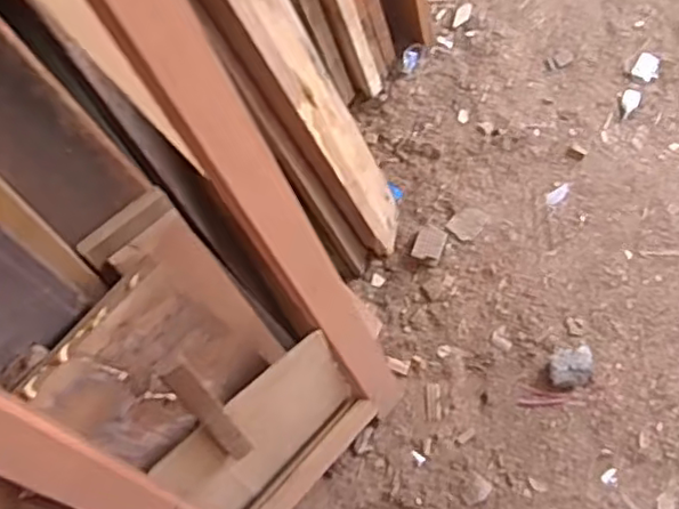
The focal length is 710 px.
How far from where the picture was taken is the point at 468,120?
1715mm

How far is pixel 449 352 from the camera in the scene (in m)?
1.498

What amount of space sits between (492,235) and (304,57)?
65.8 cm

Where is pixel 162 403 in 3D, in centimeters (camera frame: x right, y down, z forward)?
(-25.5, 21.4, 103.0)

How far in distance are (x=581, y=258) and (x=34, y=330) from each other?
3.724 feet

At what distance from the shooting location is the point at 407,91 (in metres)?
1.759

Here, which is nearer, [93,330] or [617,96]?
[93,330]

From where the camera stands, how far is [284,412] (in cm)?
122.3

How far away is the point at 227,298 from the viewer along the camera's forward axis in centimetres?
106.3

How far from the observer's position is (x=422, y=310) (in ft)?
5.025

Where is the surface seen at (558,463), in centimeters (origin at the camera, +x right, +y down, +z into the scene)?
(43.3, 41.4, 140.1)

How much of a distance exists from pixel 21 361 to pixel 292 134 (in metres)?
0.532

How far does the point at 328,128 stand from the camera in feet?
3.970

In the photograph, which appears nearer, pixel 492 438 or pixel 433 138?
pixel 492 438

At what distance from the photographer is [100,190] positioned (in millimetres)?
901

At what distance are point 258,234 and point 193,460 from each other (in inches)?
16.21

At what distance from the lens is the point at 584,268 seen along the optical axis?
1543 millimetres

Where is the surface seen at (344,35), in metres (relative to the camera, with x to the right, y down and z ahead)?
(0.010, -0.467, 1.522)

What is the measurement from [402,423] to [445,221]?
0.457 meters

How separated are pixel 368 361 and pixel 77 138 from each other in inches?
26.82

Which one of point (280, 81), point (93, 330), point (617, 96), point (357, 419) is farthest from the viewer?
point (617, 96)

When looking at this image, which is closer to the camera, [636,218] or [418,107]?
[636,218]

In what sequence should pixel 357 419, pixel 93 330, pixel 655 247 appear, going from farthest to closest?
pixel 655 247 → pixel 357 419 → pixel 93 330
